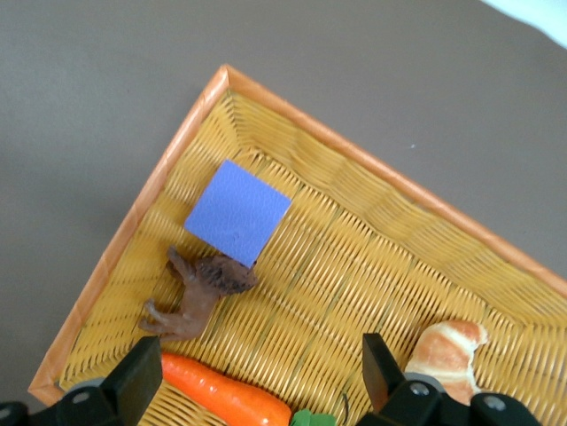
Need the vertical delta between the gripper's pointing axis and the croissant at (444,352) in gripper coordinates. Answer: Down by 6.9 centimeters.
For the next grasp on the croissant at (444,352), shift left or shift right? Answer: Right.
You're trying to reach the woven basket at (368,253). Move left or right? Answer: Right.
